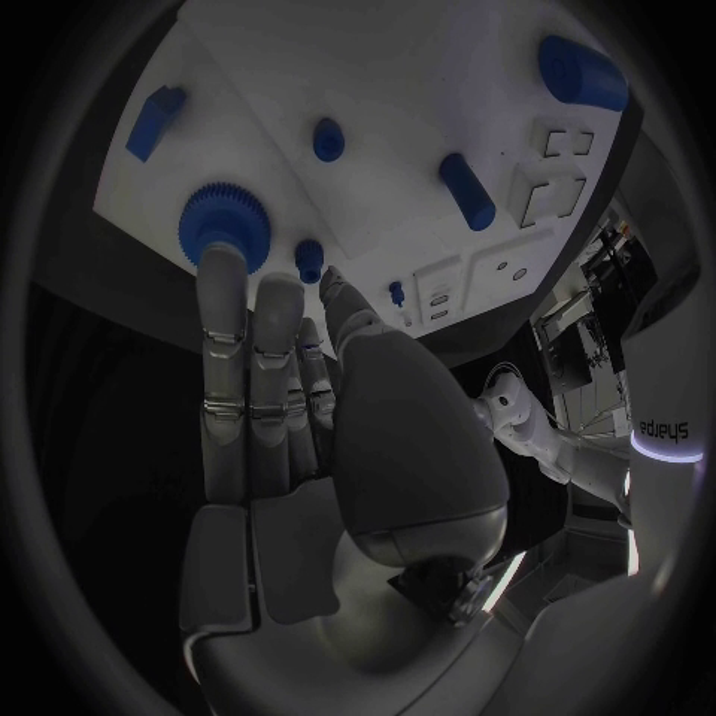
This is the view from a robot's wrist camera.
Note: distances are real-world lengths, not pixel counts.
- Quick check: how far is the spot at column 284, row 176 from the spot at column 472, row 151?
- Roughly 11.2cm.
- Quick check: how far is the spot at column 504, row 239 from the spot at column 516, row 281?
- Roughly 9.6cm.
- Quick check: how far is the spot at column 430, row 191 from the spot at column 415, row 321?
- Roughly 19.2cm.
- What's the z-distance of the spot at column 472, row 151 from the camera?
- Roughly 8.3cm.
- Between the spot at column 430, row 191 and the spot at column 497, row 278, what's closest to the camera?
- The spot at column 430, row 191.
